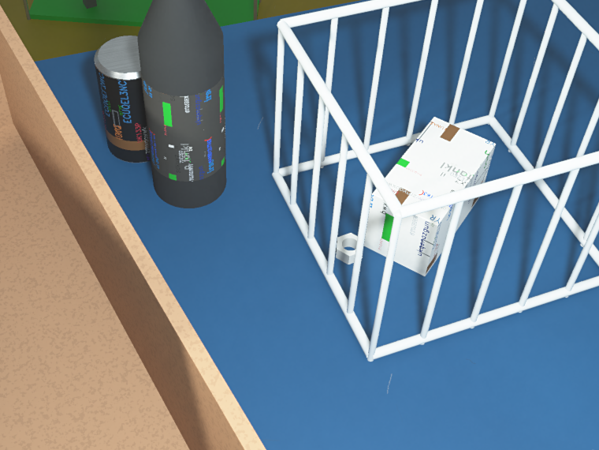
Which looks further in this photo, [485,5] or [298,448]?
[485,5]

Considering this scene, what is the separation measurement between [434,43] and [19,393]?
2.126 feet

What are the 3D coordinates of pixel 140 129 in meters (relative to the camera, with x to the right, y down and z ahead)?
(-0.161, -0.097, 0.917)

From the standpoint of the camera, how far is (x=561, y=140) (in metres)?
1.011

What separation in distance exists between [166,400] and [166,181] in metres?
0.238

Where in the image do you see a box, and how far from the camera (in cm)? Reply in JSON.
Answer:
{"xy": [424, 178], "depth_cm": 85.5}

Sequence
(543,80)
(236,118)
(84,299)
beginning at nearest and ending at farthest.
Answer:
1. (84,299)
2. (236,118)
3. (543,80)

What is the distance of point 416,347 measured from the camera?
0.822m

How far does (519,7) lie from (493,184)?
30.1 cm

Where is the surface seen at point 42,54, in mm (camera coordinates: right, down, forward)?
(-702, -463, 2462)

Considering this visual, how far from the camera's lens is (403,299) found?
85.7cm

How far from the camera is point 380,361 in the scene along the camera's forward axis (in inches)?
31.89

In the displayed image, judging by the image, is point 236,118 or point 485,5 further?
point 485,5

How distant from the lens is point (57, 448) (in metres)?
0.737

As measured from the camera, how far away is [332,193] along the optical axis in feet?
3.089

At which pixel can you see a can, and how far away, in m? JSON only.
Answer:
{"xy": [123, 99], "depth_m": 0.884}

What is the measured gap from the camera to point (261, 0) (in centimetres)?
266.0

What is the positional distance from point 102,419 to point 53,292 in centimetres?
14.5

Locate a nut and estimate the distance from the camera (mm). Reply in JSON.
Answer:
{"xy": [343, 252], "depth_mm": 873}

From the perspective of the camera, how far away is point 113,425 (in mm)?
753
